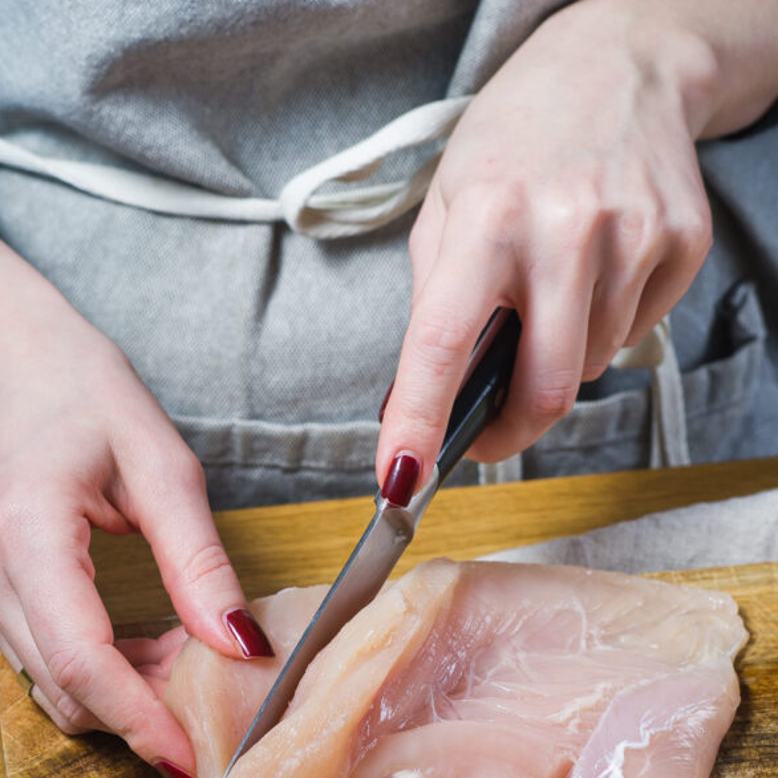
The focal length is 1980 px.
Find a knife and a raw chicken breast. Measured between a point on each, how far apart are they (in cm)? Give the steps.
Knife: pixel (394, 525), depth ≈ 61.1 cm
Raw chicken breast: pixel (478, 730), depth ≈ 60.7 cm
Gap across the image ≈ 6.8 cm
Depth gap = 61.1 - 60.7 = 0.4 cm
Straight-line distance = √(gap across the image² + depth gap²) = √(6.8² + 0.4²) = 6.8 cm
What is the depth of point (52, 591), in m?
0.604
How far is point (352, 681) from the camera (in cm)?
59.9
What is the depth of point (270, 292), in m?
0.752
